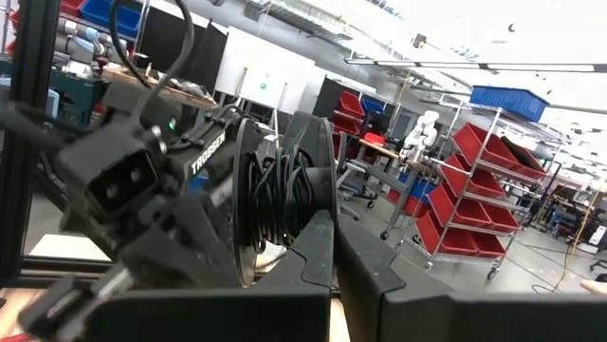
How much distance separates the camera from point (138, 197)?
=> 0.7 ft
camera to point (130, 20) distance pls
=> 11.5 ft
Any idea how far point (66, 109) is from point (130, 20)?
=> 7.0 ft
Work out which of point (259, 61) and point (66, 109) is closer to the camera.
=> Point (66, 109)
